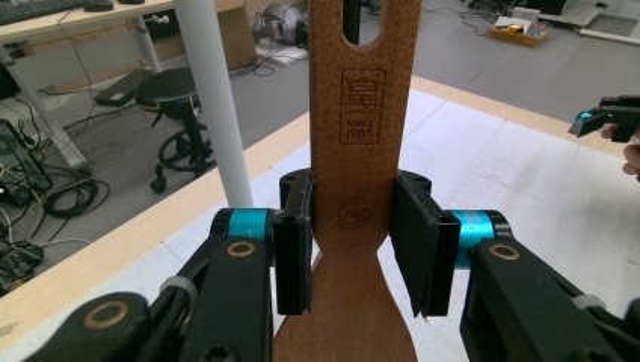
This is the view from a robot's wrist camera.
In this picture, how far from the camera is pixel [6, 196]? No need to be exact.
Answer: I'd estimate 1.3 m.
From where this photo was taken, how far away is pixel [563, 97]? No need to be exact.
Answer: Depth: 2.0 m.
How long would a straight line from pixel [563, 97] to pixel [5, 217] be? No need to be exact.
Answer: About 2.9 m apart.
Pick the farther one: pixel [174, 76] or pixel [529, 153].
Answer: It would be pixel [174, 76].
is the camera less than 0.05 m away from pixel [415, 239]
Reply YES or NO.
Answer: NO.
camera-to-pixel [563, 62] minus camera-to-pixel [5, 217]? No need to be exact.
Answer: by 1.2 m
